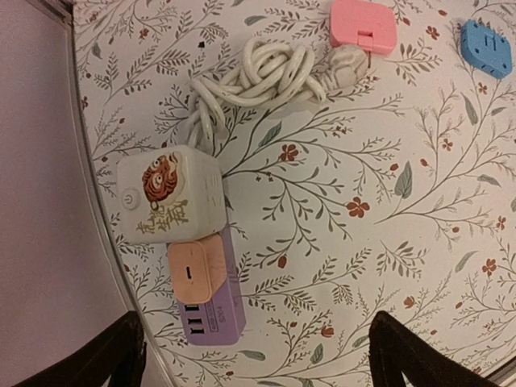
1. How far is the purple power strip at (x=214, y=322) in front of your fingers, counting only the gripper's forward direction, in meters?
0.079 meters.
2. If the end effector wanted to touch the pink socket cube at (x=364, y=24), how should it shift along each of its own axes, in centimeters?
The hand-frame displacement from the fingertips to the pink socket cube at (x=364, y=24) is 10.1 centimeters right, 13.8 centimeters up and 19.7 centimeters forward.
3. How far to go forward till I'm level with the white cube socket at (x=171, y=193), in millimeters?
Close to 75 millimeters.
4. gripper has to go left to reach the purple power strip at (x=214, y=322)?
Yes.
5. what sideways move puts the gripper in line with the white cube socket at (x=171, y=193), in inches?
1.9 inches left.
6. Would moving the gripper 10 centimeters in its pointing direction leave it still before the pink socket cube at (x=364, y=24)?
Yes.
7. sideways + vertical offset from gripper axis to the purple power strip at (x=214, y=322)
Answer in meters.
It's 0.035 meters left and 0.099 meters down in the gripper's frame.
